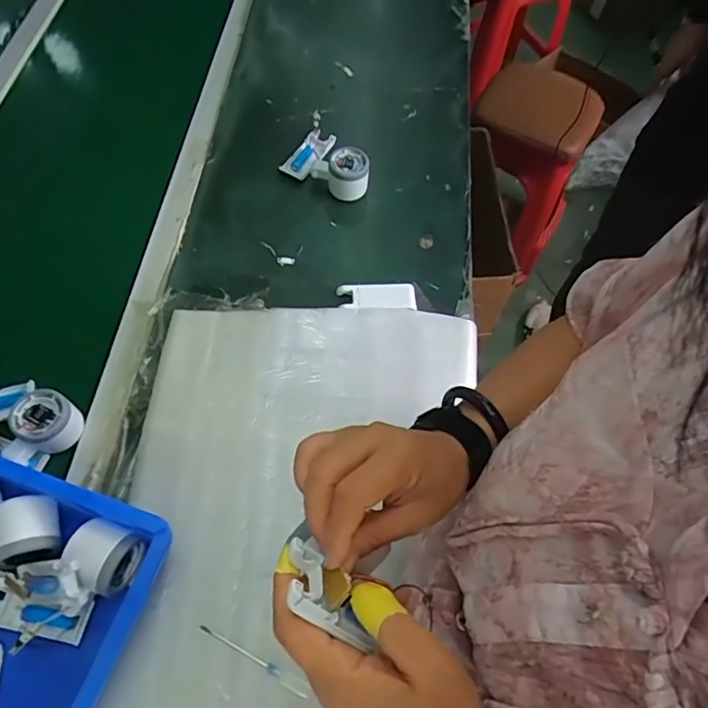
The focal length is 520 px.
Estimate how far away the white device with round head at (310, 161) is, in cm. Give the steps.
Opposite edges: (293, 152), (367, 189)
True span ≈ 12.5 cm
Span in the image = sqrt((367 - 293)^2 + (189 - 152)^2) = 83 px
Depth = focal length * true span / span in the image = 520 * 12.5 / 83 = 78.3 cm
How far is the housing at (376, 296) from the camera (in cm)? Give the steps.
Opposite edges: (336, 294), (415, 294)
True span ≈ 10.6 cm
Span in the image = 415 - 336 = 79 px
Depth = focal length * true span / span in the image = 520 * 10.6 / 79 = 69.8 cm
